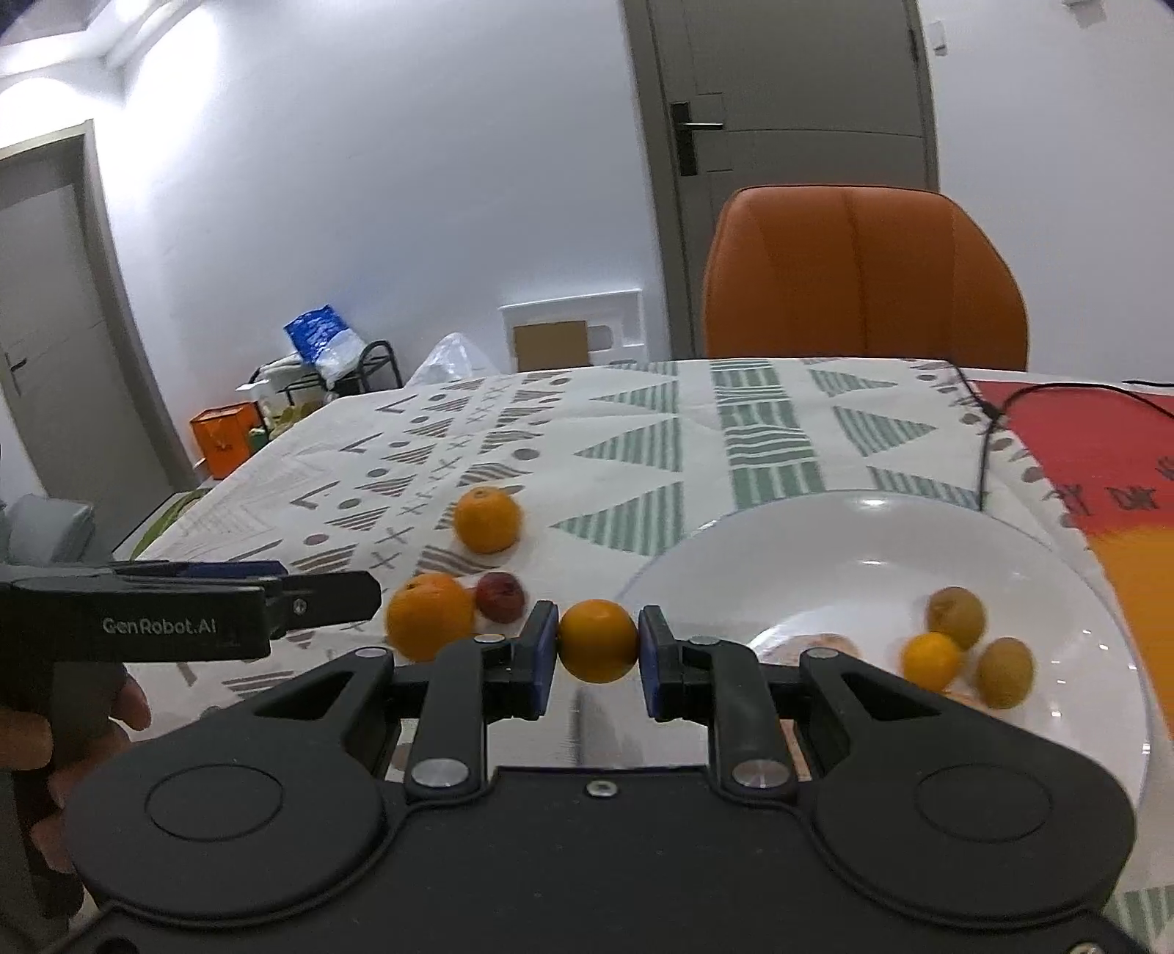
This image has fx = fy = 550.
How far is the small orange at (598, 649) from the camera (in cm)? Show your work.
Real size: about 2.0 cm
Endpoints: (598, 599), (598, 683)
Size in pixels = 683 - 599 = 84 px
Depth = focal length * real size / size in pixels = 550 * 2.0 / 84 = 13.1 cm
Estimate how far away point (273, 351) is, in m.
1.953
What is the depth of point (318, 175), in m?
1.532
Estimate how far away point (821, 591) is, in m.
0.219
